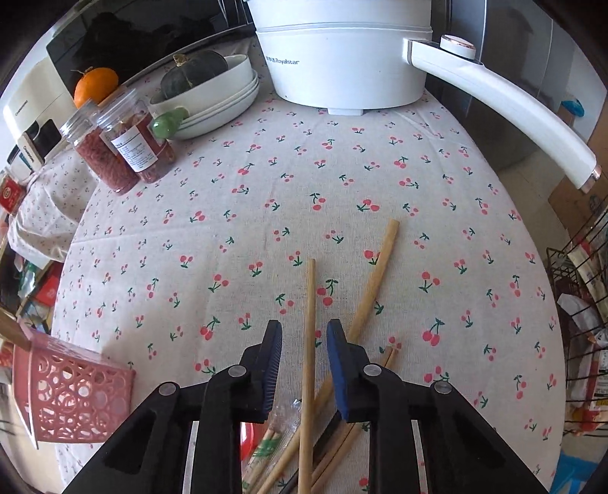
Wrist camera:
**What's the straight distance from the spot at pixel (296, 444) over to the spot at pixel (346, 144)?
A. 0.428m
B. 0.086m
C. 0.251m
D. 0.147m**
C

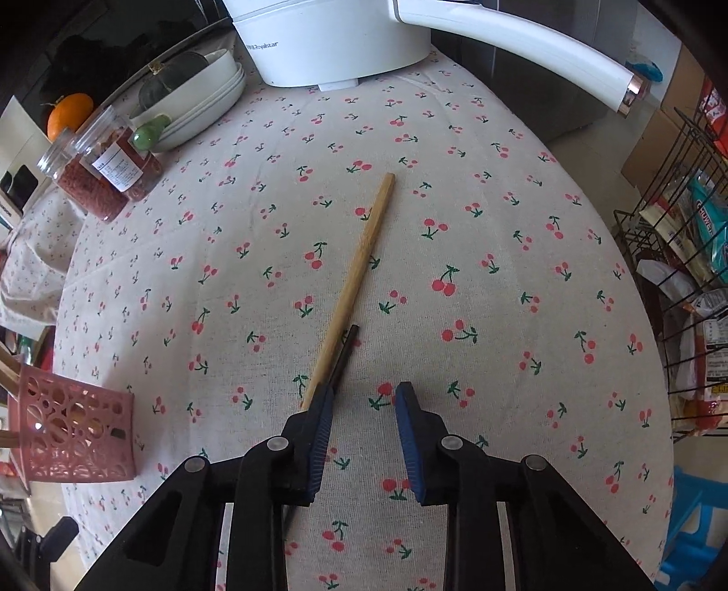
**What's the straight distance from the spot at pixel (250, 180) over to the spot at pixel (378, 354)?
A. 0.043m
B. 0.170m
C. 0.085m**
B

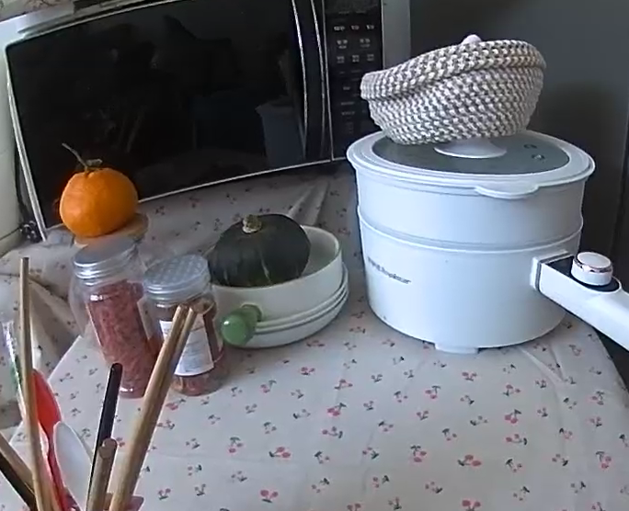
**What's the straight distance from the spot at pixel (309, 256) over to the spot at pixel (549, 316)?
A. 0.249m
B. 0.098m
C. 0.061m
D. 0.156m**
A

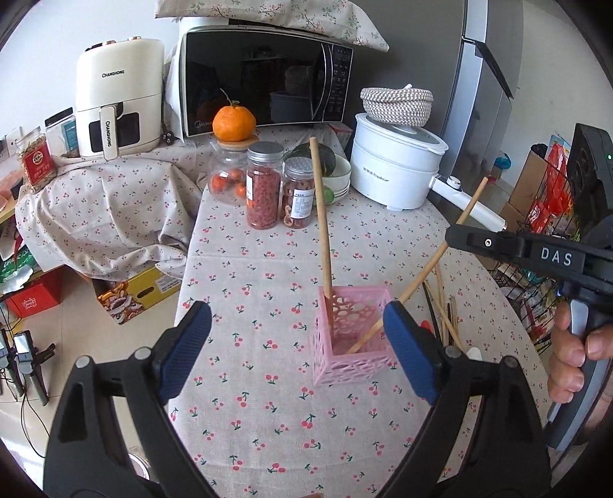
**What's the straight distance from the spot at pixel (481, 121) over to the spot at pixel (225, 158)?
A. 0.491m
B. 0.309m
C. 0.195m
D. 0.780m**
D

